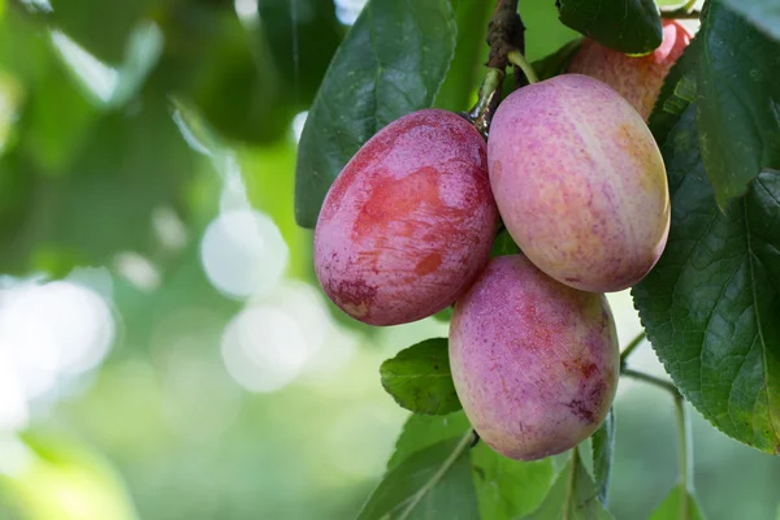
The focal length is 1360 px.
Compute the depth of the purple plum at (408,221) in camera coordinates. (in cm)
about 30.8 centimetres
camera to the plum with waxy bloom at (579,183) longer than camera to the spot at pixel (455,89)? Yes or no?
no
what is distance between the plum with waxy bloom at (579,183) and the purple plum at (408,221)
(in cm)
about 3.9 centimetres
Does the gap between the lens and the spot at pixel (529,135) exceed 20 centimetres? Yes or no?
yes
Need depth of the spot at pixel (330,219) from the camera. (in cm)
about 31.5 centimetres
